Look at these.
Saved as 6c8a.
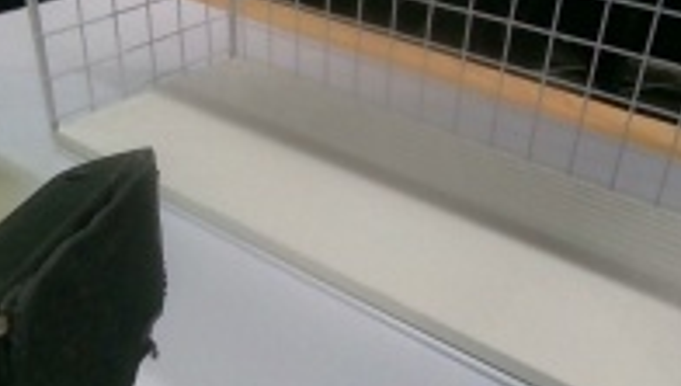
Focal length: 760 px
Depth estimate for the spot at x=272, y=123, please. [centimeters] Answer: 47.4 cm
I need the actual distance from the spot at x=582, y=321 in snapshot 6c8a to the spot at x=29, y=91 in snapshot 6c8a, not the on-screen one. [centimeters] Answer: 40.0 cm
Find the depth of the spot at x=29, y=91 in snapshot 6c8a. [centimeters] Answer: 53.1 cm
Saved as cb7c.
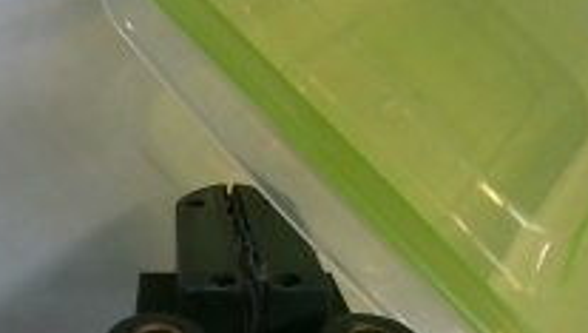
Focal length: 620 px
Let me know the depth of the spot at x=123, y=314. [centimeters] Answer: 11.0 cm
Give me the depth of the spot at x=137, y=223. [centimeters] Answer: 12.0 cm
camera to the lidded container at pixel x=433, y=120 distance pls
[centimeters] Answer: 17.3 cm
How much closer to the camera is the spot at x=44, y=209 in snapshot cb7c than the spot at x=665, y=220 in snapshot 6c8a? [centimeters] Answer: 28.3 cm
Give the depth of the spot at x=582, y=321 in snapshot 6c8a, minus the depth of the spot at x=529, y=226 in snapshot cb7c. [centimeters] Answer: 15.7 cm
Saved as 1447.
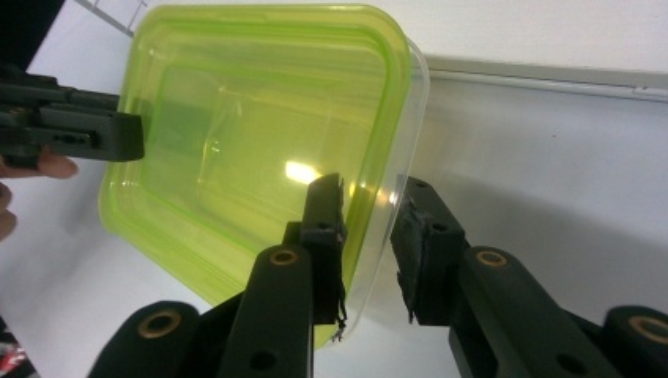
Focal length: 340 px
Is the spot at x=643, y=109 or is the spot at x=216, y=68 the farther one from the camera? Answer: the spot at x=216, y=68
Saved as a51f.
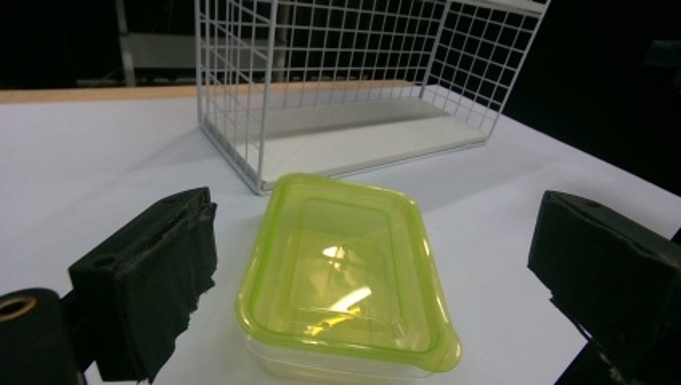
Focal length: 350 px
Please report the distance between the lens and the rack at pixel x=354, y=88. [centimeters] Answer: 62.5 cm
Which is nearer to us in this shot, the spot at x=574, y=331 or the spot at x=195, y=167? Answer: the spot at x=574, y=331
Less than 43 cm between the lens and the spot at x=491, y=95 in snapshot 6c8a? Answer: nope
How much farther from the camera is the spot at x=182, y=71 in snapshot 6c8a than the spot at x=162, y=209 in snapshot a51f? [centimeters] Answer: 45.7 cm
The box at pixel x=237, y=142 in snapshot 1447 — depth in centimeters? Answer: 16.9 cm
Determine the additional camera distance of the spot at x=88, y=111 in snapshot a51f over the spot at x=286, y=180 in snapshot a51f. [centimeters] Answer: 13.9 cm
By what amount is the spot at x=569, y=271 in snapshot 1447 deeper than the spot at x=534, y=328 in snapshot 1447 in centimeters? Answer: 6.6 cm
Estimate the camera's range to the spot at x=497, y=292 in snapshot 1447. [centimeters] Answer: 6.0 cm
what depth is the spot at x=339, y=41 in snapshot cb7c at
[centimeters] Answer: 17.3 cm
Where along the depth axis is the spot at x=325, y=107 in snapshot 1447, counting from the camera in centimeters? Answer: 14.3 cm
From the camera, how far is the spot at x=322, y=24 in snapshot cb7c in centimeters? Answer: 17.4 cm
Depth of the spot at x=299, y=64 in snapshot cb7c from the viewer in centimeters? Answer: 16.4 cm
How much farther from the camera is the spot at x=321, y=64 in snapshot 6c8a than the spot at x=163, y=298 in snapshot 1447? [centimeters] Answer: 38.0 cm
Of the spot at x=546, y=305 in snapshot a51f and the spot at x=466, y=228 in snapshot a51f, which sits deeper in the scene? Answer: the spot at x=466, y=228 in snapshot a51f
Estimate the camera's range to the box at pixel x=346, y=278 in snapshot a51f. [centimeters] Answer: 25.9 cm
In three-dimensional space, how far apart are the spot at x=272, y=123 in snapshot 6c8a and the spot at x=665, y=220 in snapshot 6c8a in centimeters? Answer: 23.6 cm
